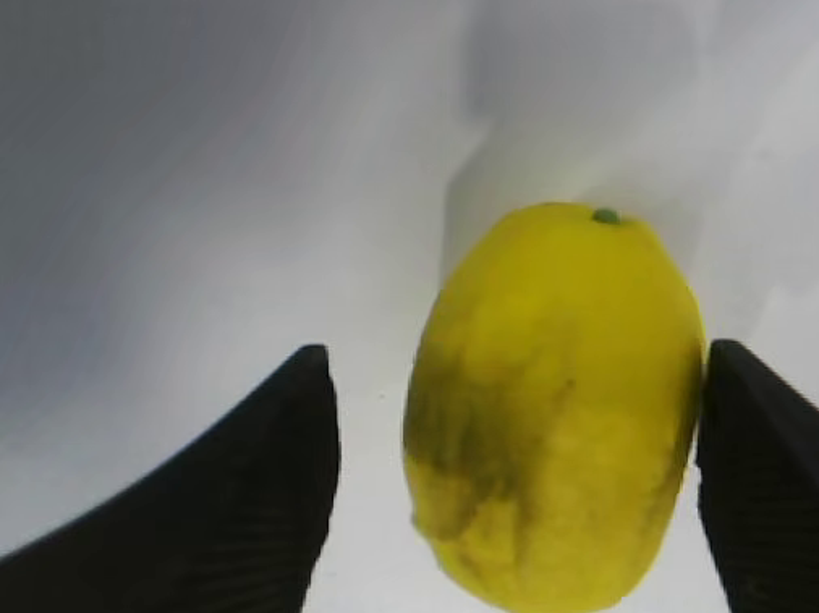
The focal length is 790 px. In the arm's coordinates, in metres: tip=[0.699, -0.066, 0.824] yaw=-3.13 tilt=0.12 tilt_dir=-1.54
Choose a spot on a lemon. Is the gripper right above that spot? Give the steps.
Lemon: pixel (551, 405)
Where the gripper would land: (514, 398)
Offset right in the picture ≈ 0.004 m
Offset up in the picture ≈ 0.008 m
Picture right, in the arm's axes = (cos(yaw), sin(yaw)) = (cos(-3.13), sin(-3.13)) = (-1.000, -0.012)
Picture up, in the arm's axes = (-sin(yaw), cos(yaw)) = (0.012, -1.000)
Move = offset right × picture right + offset up × picture up = 0.004 × (-1.000, -0.012) + 0.008 × (0.012, -1.000) = (-0.004, -0.008) m
Goal = tip + move = (0.699, -0.066) + (-0.004, -0.008) = (0.695, -0.074) m
Distance to move = √((-0.004)² + (-0.008)²) = 0.009 m
Lined up (within 0.02 m)? 0.009 < 0.02, so yes
